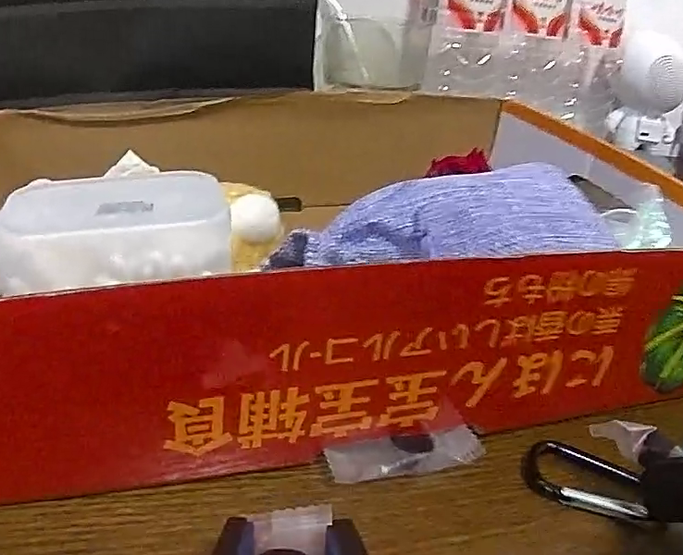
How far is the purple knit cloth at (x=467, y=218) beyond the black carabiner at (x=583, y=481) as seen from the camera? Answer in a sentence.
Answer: The purple knit cloth at (x=467, y=218) sits deeper in the scene than the black carabiner at (x=583, y=481), by 40 mm.
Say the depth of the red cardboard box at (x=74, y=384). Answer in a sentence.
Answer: The red cardboard box at (x=74, y=384) is at a depth of 171 mm.
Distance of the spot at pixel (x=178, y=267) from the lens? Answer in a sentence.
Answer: The z-distance from the camera to the spot at pixel (x=178, y=267) is 179 mm.
